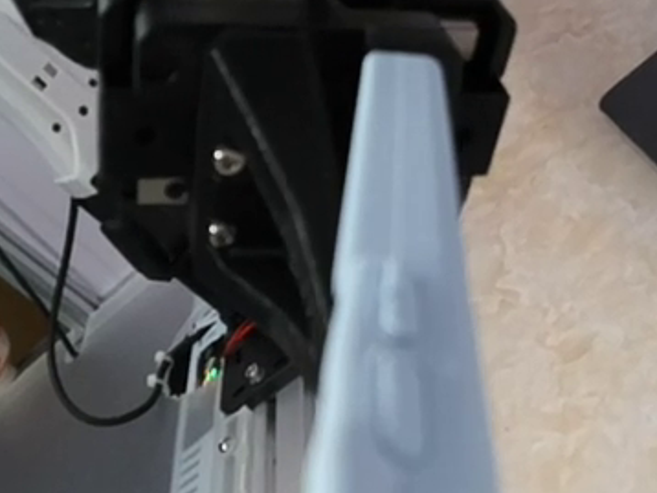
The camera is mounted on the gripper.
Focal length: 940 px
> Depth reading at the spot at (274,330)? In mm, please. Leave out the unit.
209
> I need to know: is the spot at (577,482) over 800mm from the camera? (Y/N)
N
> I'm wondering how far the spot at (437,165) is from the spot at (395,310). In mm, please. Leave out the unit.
34
